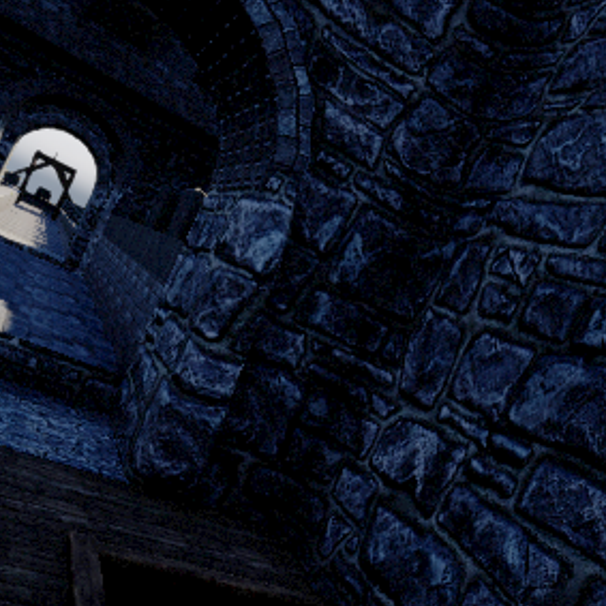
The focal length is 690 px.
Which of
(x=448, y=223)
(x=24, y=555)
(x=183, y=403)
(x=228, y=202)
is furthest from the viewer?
(x=228, y=202)

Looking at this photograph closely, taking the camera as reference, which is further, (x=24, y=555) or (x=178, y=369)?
(x=178, y=369)

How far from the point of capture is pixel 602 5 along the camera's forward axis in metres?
5.66

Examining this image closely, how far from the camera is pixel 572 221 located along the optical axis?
481 centimetres

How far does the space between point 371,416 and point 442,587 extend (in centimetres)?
195

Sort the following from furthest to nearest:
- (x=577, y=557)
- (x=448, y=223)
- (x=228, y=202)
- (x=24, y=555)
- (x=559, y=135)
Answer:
(x=228, y=202) > (x=448, y=223) > (x=559, y=135) > (x=24, y=555) > (x=577, y=557)

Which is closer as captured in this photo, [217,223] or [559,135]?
[559,135]

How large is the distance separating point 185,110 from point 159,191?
200cm

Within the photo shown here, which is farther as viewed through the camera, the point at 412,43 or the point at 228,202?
the point at 228,202

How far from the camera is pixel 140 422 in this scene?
20.9ft

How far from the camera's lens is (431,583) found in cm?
443

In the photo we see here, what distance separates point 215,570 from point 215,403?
1543 millimetres

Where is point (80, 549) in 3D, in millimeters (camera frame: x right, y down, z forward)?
(-1388, 1568, 4248)

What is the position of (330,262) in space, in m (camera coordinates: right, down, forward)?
(0.28, -0.33, 6.37)

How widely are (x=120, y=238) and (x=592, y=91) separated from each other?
9926mm

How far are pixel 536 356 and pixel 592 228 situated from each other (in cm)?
95

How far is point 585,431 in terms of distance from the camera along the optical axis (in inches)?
153

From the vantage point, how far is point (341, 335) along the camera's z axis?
21.2 ft

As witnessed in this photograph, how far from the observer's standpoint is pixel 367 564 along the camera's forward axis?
514cm

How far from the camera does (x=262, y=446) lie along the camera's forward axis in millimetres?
6393

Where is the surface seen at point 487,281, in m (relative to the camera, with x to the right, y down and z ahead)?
(1.47, -0.14, 5.39)

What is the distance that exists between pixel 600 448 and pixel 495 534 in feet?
2.92

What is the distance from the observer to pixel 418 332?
5950mm
